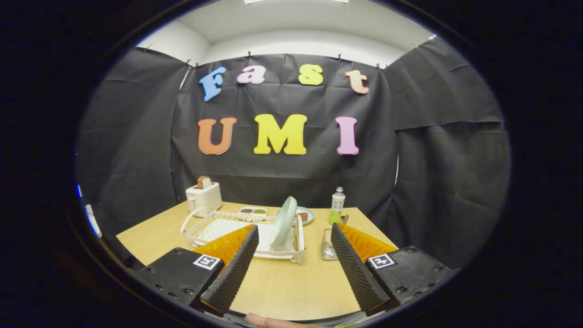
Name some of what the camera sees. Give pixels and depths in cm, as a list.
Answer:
- bottle (337, 206): 61.0 cm
- small two-part dish (253, 211): 73.8 cm
- dish rack (200, 230): 45.1 cm

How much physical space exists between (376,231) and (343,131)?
727 millimetres

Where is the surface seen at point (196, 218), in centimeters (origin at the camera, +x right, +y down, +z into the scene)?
(-48.7, 28.3, 55.2)

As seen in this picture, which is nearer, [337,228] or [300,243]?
[337,228]

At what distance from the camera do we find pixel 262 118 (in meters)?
0.904

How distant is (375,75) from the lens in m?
0.875

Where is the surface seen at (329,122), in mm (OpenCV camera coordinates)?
(231, -352, 925)

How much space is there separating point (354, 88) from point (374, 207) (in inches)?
41.10

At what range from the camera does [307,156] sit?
936mm

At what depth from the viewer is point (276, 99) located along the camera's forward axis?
0.898m

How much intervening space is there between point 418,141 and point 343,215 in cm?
74.4

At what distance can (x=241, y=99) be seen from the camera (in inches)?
34.48

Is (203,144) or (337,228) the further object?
(203,144)

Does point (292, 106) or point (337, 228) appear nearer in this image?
point (337, 228)

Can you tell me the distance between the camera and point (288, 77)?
88.6 centimetres

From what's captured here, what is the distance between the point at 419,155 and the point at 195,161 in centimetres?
153.8

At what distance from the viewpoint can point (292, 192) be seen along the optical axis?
95.0 cm

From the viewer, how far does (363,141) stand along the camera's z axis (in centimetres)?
93.2
